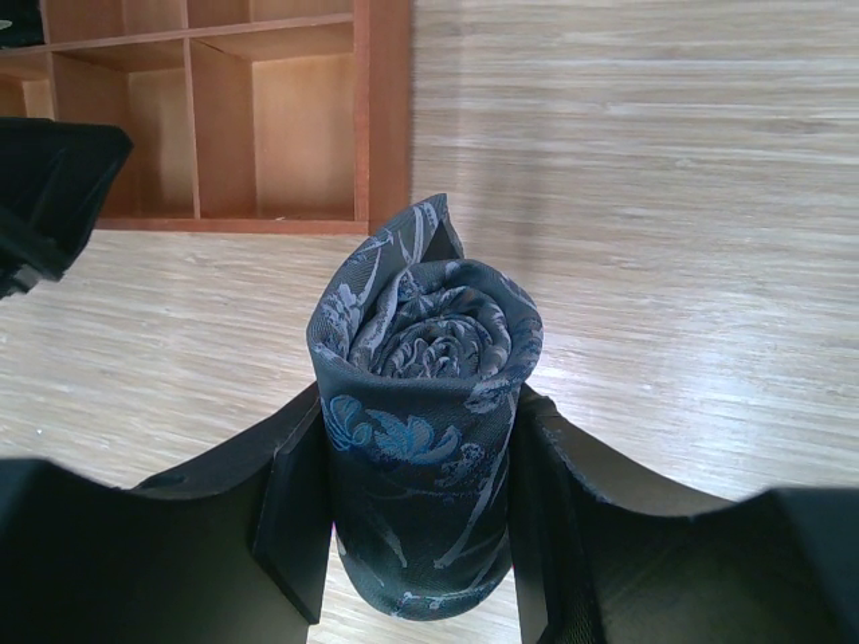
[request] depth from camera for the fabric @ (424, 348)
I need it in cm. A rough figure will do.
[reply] Around 12 cm.
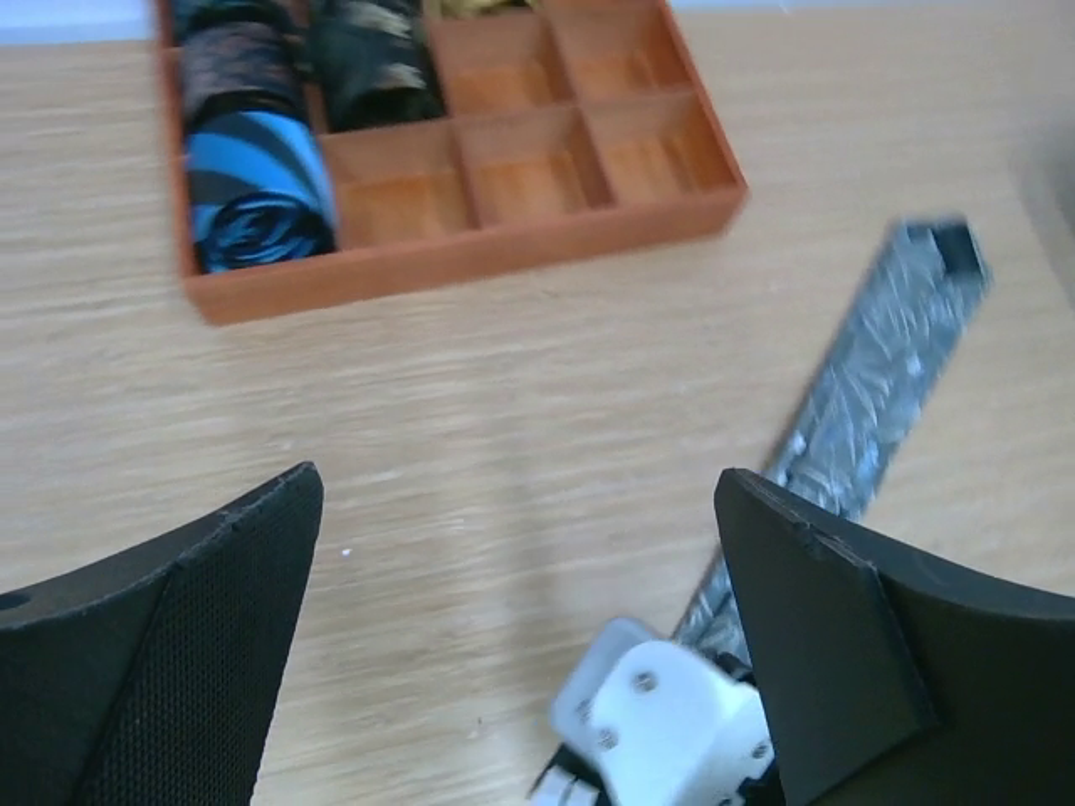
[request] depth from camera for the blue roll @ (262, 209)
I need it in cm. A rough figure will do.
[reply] Around 35 cm.
